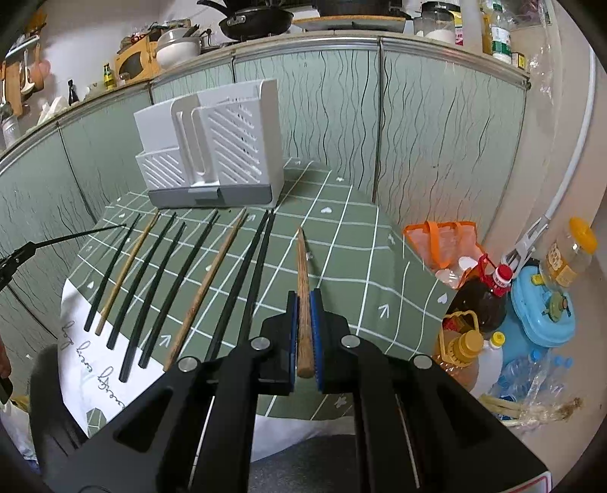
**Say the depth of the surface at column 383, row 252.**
9.9 in.

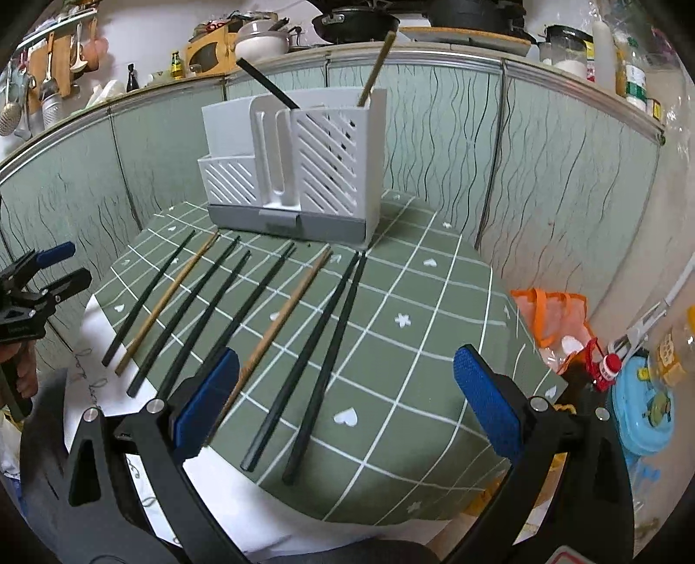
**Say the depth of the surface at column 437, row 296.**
10.0 in.

